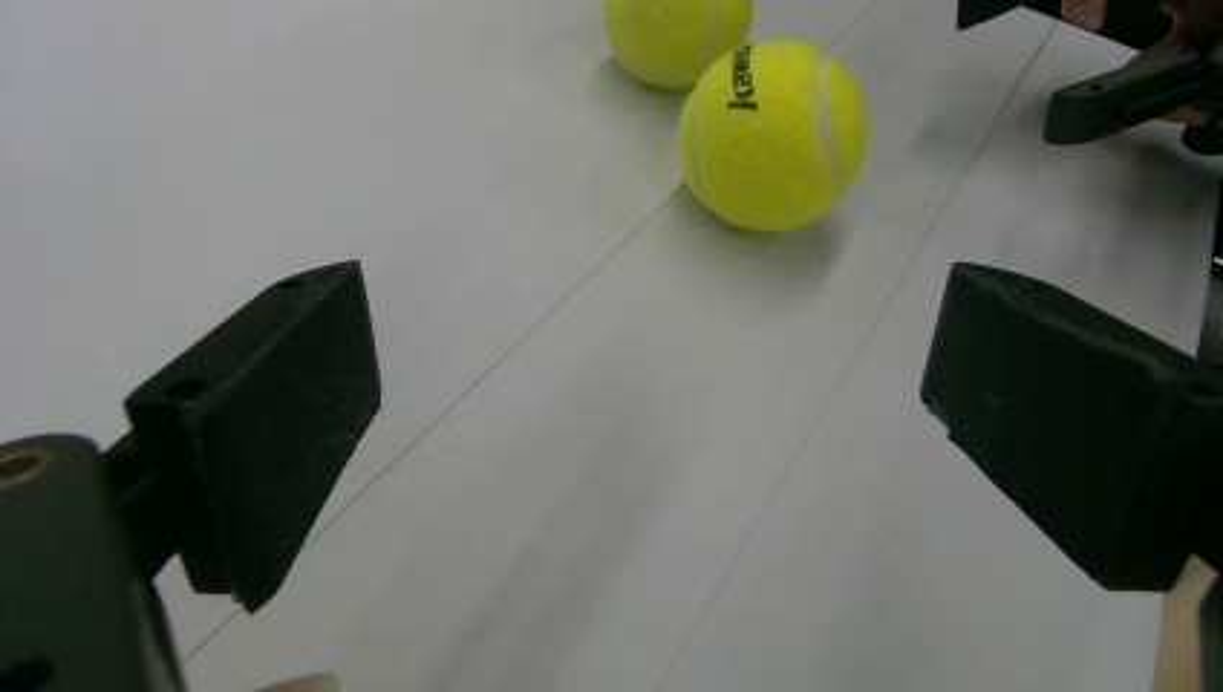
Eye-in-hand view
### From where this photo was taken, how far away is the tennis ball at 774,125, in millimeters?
198 millimeters.

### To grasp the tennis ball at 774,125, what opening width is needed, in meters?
0.06 meters.

